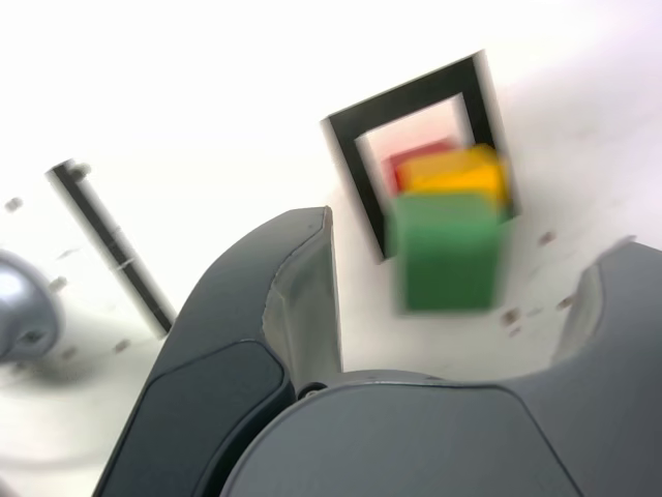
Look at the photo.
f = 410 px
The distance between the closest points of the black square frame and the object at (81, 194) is 0.168 metres.
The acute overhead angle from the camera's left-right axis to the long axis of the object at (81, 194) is 65°.
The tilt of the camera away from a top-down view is 25°.
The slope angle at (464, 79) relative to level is 0°.
